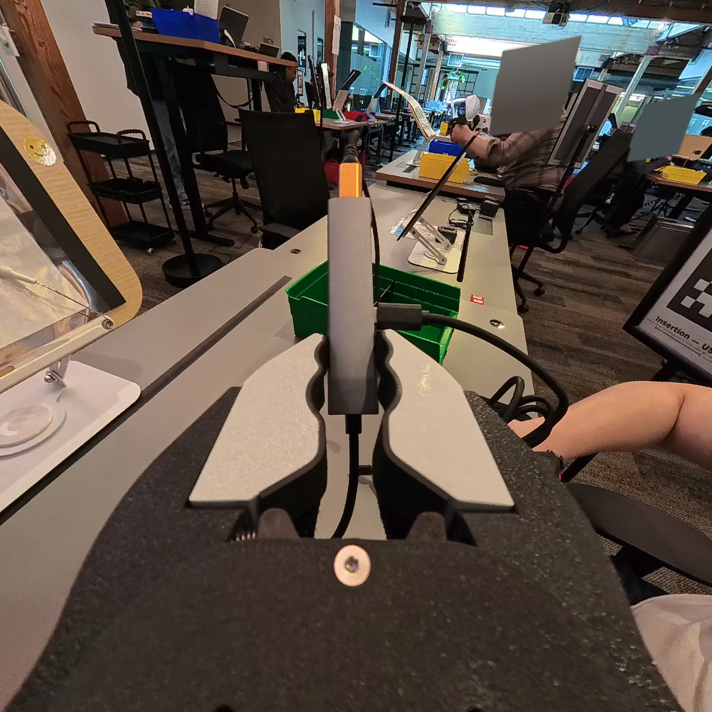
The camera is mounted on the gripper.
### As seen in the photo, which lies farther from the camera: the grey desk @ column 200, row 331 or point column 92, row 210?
the grey desk @ column 200, row 331

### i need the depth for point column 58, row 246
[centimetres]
about 32.1 centimetres

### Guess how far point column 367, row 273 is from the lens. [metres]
about 0.136 metres

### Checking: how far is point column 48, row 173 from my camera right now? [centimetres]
about 31.5 centimetres

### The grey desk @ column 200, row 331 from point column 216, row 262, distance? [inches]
about 71.2 inches

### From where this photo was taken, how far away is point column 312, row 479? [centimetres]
about 7.0 centimetres

